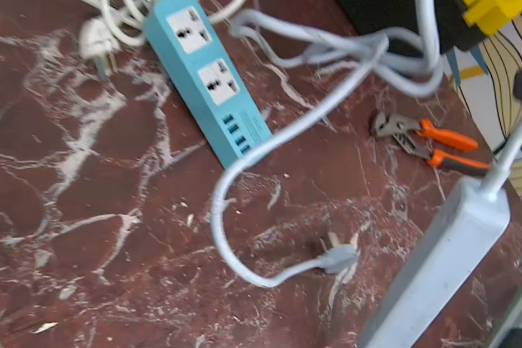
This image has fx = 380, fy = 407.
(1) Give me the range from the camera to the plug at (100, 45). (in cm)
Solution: Around 32.9 cm.
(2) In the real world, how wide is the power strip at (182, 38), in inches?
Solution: About 2.3 in.
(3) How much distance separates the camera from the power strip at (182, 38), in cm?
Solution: About 34.0 cm.
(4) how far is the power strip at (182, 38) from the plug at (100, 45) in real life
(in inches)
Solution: ~2.8 in
